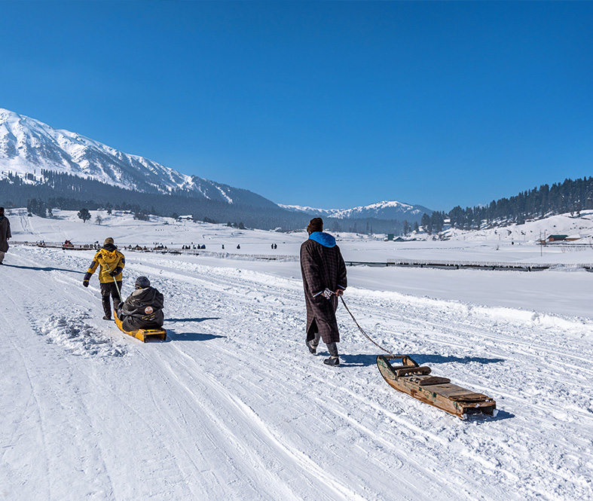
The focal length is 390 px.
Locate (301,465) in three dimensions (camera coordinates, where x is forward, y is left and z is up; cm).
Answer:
(307, -4, -167)

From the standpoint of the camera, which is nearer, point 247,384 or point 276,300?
point 247,384

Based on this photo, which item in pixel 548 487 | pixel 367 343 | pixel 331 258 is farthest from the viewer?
pixel 367 343

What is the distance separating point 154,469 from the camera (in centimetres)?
292

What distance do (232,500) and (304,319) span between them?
260 inches

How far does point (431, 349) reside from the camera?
21.7 feet

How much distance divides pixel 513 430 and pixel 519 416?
15.2 inches

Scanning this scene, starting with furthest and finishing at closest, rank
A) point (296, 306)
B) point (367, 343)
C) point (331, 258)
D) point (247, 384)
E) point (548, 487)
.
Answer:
1. point (296, 306)
2. point (367, 343)
3. point (331, 258)
4. point (247, 384)
5. point (548, 487)

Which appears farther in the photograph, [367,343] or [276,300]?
[276,300]

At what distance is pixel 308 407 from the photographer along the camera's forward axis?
163 inches

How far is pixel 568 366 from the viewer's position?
561cm

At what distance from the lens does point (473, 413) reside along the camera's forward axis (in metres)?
3.87

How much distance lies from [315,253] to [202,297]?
7640mm

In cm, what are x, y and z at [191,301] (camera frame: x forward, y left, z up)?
(1164, 312, -152)

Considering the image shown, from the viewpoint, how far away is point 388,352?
5.84 m

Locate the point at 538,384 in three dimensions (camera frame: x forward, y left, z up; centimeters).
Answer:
(484, -298, -165)

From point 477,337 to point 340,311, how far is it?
3672 millimetres

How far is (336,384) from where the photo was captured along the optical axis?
4.83 metres

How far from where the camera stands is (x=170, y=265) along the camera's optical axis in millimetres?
25734

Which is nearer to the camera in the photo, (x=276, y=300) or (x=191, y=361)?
(x=191, y=361)

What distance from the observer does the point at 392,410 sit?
4078 millimetres

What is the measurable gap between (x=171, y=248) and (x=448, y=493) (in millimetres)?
65183

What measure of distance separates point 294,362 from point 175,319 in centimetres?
439
